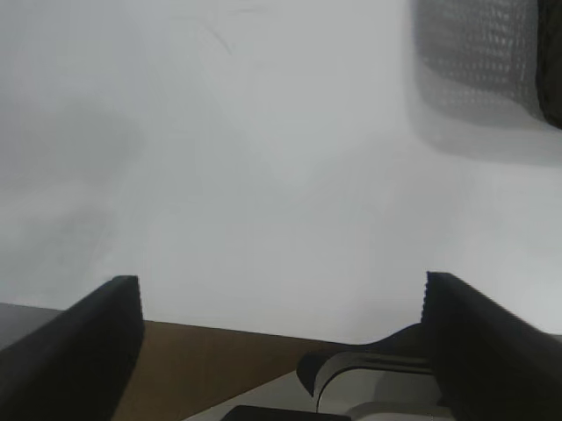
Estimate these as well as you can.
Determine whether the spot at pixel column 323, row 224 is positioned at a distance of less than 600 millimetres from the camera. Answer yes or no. Yes
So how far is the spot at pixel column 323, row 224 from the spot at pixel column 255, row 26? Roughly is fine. Around 132 millimetres.
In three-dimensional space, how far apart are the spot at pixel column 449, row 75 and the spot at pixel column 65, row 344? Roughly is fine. Somewhere around 269 millimetres.
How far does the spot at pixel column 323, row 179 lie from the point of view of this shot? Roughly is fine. Maybe 284 millimetres.
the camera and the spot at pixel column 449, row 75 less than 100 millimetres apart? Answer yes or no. No
